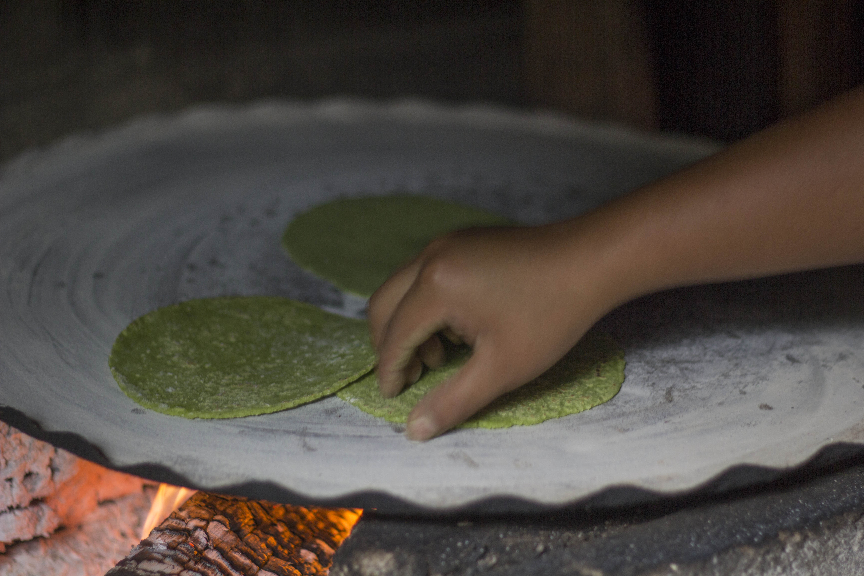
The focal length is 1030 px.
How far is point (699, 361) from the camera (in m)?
0.531
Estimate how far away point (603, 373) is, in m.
0.509
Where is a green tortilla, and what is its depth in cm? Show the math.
Position in the image: (524, 402)
Opposite edges: (339, 397), (622, 376)
Apparent span = √((622 - 339)² + (397 - 376)²) = 284 px
Real span ≈ 13.5 cm
Depth = focal length × real span / apparent span = 1030 × 13.5 / 284 = 49.0 cm
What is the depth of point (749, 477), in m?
0.444
